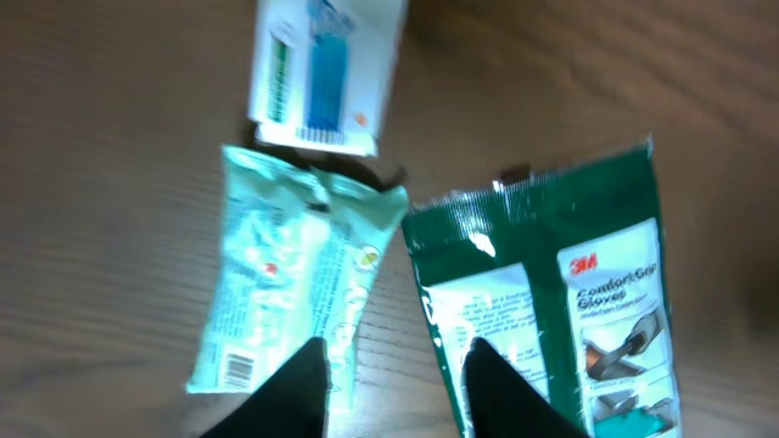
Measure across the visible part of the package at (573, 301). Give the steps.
Physical size ~ 13.4 cm
Endpoints: (427, 321), (663, 289)
Size in the image = sqrt((663 - 427)**2 + (321 - 289)**2) = 238 px
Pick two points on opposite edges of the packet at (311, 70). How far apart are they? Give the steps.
Physical size ~ 5.6 cm
Endpoints: (255, 66), (391, 78)
Size in the image = sqrt((391 - 255)**2 + (78 - 66)**2) = 137 px
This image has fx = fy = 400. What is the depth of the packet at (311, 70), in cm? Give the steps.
Distance from the camera = focal length * physical size / size in the image = 400 * 5.6 / 137 = 16.4 cm
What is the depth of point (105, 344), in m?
0.200
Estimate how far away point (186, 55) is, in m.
0.172
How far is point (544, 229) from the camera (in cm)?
20.4
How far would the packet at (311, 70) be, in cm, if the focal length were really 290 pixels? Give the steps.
Distance from the camera = focal length * physical size / size in the image = 290 * 5.6 / 137 = 11.9 cm
